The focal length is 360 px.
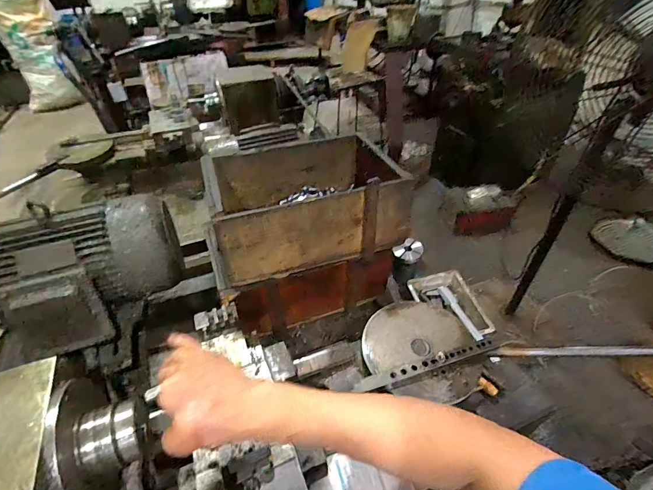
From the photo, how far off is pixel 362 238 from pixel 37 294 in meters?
0.526

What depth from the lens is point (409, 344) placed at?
58.9 centimetres

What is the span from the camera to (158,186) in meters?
1.378

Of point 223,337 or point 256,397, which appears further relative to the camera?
point 223,337

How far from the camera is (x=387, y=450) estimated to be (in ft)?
1.008

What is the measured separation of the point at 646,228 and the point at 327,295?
6.434ft

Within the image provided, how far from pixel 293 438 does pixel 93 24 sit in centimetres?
279.6

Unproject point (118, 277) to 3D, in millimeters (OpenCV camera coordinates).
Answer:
(-359, 56, 616)

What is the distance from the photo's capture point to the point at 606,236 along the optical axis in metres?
2.054

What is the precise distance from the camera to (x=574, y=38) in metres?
1.477

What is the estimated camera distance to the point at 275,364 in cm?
56.5

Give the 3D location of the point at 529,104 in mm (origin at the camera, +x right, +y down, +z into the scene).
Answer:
(992, -689, 1745)

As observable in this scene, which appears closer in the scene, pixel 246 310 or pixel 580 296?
pixel 246 310

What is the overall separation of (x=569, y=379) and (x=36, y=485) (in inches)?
63.74

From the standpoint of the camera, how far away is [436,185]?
2702 millimetres

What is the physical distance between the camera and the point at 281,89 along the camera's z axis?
1.265m

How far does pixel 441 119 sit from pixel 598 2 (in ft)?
3.543

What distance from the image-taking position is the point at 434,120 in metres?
2.514

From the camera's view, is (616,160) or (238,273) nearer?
(238,273)

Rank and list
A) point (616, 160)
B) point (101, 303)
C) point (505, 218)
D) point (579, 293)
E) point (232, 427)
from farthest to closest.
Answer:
point (505, 218) > point (579, 293) > point (616, 160) > point (101, 303) > point (232, 427)

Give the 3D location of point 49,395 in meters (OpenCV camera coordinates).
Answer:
(-0.293, 0.159, 0.376)

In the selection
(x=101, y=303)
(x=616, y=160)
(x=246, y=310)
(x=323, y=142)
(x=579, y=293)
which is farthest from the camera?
(x=579, y=293)

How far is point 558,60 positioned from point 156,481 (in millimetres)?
1936
